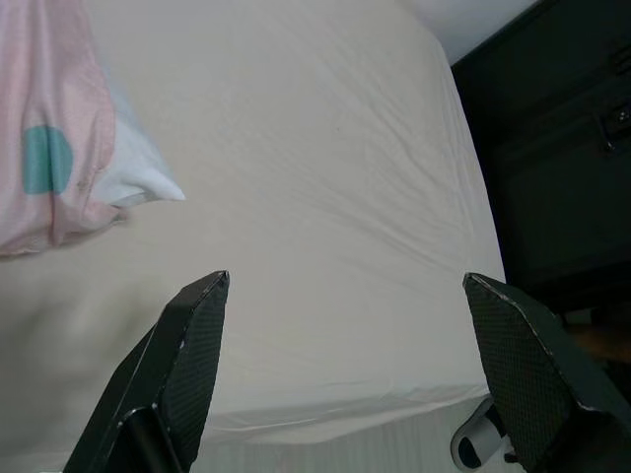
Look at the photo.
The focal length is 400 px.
The distance from the camera to pixel column 39, row 310 comes out to 27.0 centimeters.
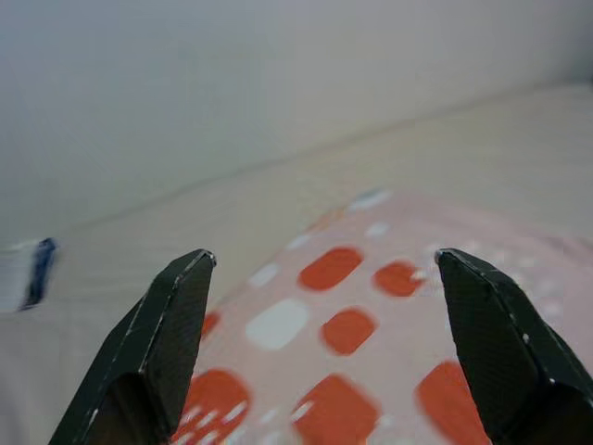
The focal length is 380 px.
The distance from the camera to pixel column 344, row 158 comes out to 85.6 centimeters.
